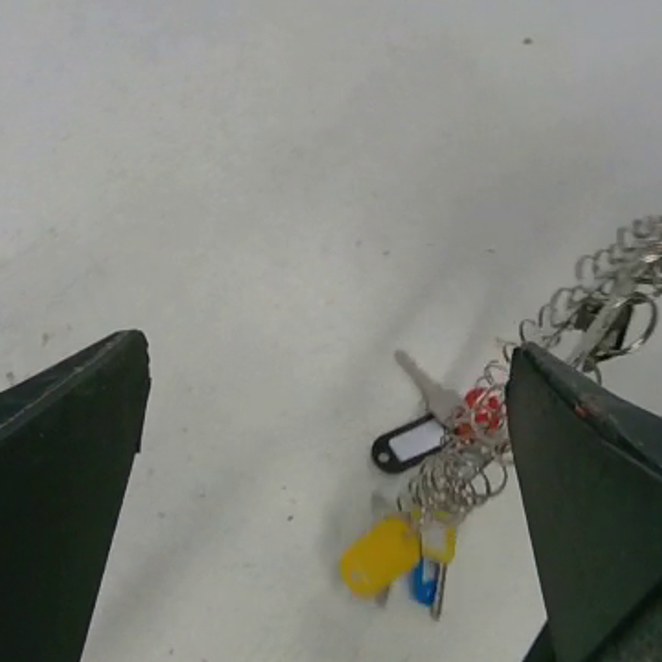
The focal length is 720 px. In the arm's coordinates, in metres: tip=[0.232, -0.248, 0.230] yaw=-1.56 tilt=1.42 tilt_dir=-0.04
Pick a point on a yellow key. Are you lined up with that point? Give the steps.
Yellow key: at (386, 554)
Spot straight below the gripper: (191, 533)
Gap right in the picture ≈ 0.091 m
Gap up in the picture ≈ -0.004 m
Picture right, in the arm's axes = (cos(yaw), sin(yaw)) = (cos(-1.56), sin(-1.56)) = (0.011, -1.000)
Picture up, in the arm's axes = (-sin(yaw), cos(yaw)) = (1.000, 0.011)
Move = gap right × picture right + gap up × picture up = 0.091 × (0.011, -1.000) + (-0.004) × (1.000, 0.011) = (-0.003, -0.091) m
Target = tip + move = (0.232, -0.248) + (-0.003, -0.091) = (0.229, -0.339) m
Length of the move = √((-0.003)² + (-0.091)²) = 0.091 m
Lined up (within 0.02 m)? 0.091 ≥ 0.02, so no
